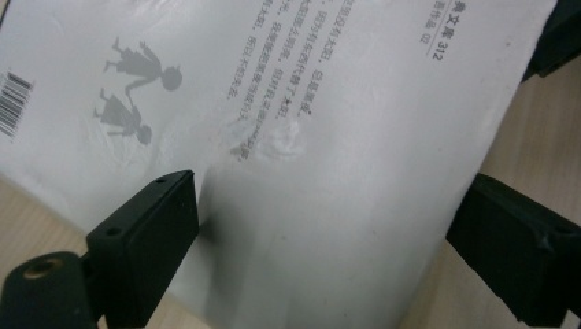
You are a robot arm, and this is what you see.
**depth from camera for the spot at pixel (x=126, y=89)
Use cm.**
11.8 cm from the camera.

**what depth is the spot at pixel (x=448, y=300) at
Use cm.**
The camera is 12.2 cm from the spot at pixel (x=448, y=300).

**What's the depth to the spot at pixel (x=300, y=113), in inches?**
3.7 in or so.

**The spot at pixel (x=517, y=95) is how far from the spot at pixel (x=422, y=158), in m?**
~0.110 m

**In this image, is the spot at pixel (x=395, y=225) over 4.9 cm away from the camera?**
Yes

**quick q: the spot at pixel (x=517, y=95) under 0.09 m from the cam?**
No

